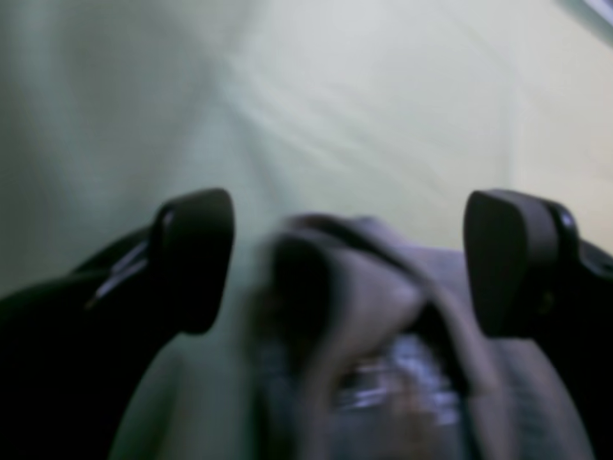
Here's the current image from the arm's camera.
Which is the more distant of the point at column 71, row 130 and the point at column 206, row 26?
the point at column 206, row 26

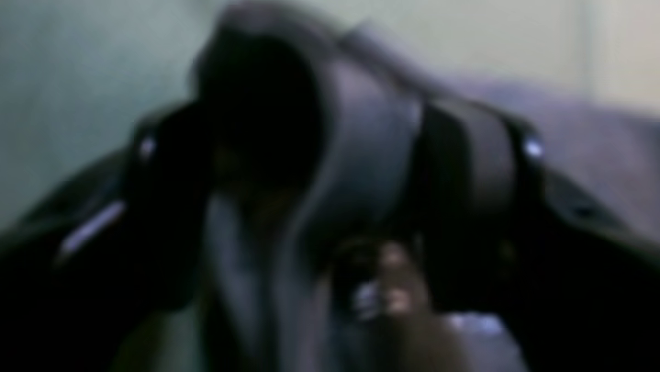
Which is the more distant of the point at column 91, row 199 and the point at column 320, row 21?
the point at column 320, row 21

